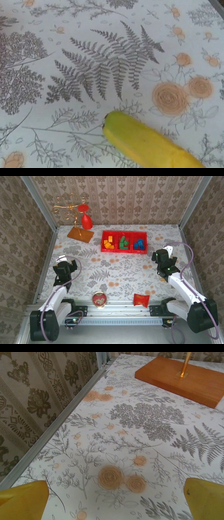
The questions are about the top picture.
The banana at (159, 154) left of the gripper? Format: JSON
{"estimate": false}
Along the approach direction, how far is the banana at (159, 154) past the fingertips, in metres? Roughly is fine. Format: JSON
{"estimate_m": 0.06}
